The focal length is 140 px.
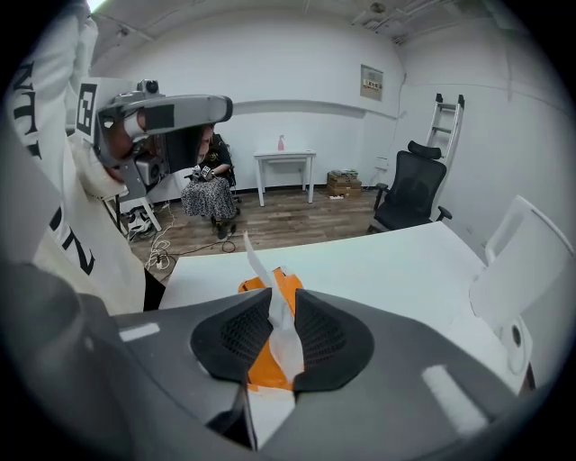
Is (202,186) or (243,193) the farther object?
(243,193)

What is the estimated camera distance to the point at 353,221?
1.667 m

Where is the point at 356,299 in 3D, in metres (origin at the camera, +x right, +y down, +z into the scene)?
(0.117, 0.128, 0.201)

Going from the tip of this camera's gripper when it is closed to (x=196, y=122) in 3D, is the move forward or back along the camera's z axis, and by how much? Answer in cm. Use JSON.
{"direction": "back", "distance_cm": 2.5}

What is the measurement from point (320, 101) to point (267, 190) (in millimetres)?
1616

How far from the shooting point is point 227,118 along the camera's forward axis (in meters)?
0.099

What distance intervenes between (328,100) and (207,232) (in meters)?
2.403

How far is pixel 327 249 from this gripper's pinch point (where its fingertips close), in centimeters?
21.2

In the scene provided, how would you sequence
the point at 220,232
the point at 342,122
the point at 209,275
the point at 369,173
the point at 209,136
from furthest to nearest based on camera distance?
the point at 369,173 → the point at 342,122 → the point at 220,232 → the point at 209,275 → the point at 209,136

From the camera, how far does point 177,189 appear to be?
6.829ft

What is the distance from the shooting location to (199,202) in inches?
50.03

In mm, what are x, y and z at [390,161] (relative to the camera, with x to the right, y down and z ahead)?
(1797, -1116, 1951)

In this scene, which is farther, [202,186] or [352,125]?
[352,125]

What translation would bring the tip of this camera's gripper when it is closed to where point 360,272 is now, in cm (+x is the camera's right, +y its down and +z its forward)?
(15.0, 4.2, 13.8)

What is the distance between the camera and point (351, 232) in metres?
1.506

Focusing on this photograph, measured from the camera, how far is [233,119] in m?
1.575

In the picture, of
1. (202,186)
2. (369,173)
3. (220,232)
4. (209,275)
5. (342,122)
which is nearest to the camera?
(209,275)

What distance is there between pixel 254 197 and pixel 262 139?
0.923 m

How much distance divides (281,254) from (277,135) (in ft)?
6.733

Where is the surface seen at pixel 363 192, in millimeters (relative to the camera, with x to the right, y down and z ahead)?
(1391, -606, 2318)

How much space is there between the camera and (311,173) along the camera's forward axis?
1.727 meters

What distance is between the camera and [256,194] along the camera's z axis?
2245 mm

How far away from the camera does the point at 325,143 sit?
1916 mm

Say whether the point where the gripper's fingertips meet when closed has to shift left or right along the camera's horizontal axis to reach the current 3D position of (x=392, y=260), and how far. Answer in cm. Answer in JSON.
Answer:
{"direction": "right", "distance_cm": 24.2}

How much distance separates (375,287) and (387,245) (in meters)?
0.136

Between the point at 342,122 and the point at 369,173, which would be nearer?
the point at 342,122

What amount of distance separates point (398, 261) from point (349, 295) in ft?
0.511
